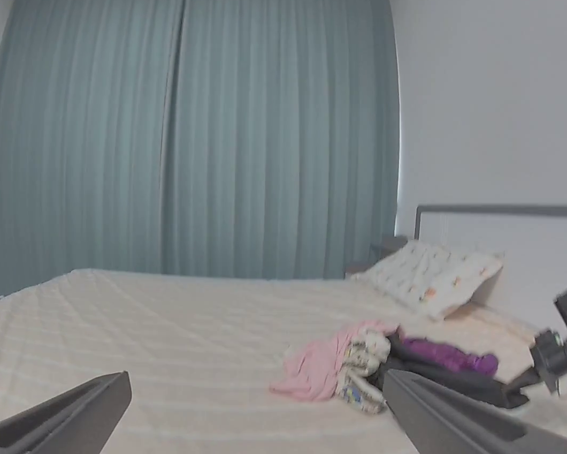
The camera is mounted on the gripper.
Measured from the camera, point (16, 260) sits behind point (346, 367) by one hundred five centimetres.
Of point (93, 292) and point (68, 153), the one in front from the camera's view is point (93, 292).
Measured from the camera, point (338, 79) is one hundred eighty-five centimetres away.
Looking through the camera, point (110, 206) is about one hundred seventy centimetres away.
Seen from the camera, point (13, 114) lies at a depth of one hundred fifty-two centimetres.
